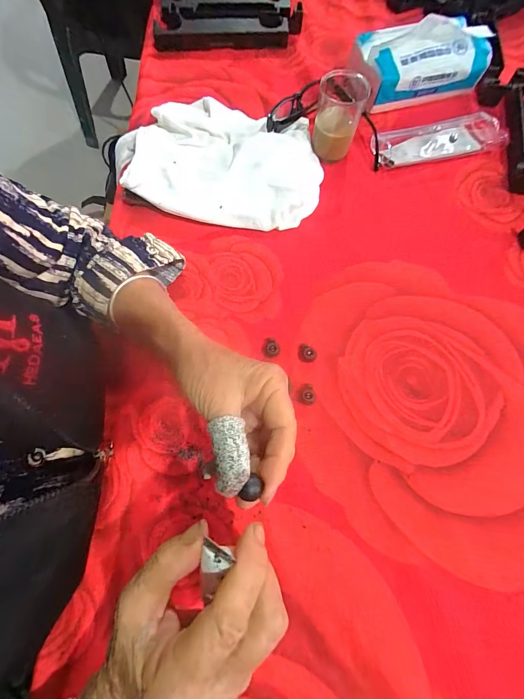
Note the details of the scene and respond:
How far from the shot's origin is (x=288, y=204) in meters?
0.356

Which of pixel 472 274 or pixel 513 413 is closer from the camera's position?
pixel 513 413

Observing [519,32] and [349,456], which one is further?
[519,32]

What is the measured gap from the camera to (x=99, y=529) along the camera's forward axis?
27.0cm

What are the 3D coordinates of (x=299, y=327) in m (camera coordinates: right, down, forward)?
(0.039, -0.025, 0.339)

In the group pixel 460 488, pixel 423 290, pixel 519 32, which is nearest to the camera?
pixel 460 488

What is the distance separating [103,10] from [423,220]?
2.882 ft

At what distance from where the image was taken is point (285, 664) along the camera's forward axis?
254 mm

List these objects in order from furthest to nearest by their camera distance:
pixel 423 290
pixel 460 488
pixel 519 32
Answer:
pixel 519 32 > pixel 423 290 > pixel 460 488

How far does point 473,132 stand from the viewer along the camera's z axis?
395 millimetres

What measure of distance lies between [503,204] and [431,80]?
182mm

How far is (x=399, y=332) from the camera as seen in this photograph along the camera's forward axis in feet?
1.105

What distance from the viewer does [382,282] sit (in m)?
0.354

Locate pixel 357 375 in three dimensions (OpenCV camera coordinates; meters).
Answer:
(0.096, 0.025, 0.326)

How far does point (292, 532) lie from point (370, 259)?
288mm

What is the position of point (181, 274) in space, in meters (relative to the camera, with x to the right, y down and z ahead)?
(-0.089, -0.084, 0.352)

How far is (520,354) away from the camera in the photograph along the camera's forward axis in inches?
13.01

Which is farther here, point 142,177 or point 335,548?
point 142,177

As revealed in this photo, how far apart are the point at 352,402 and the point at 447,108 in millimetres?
433

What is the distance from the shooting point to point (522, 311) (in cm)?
34.5

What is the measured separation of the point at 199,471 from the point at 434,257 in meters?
0.336

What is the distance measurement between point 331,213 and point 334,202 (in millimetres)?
19

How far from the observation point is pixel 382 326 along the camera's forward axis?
340 mm
